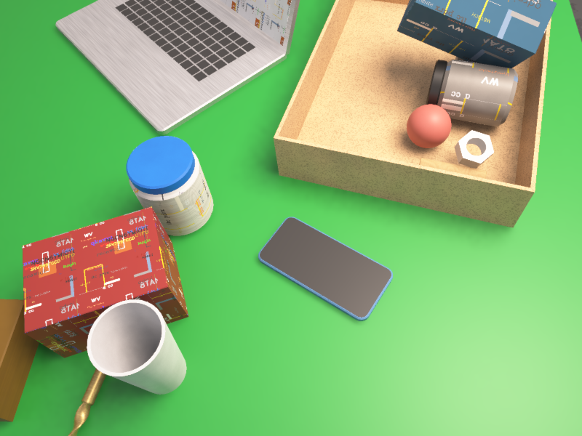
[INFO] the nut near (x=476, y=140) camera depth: 0.61 meters
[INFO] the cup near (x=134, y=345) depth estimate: 0.50 meters
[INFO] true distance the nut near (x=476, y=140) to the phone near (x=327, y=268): 0.25 meters
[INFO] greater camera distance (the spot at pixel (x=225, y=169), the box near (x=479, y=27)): The spot at pixel (x=225, y=169)
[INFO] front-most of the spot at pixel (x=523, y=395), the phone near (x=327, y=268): The spot at pixel (x=523, y=395)
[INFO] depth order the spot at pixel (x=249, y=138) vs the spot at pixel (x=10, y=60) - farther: The spot at pixel (x=10, y=60)
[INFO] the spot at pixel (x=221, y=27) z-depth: 0.82 meters
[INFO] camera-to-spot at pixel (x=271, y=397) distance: 0.51 meters
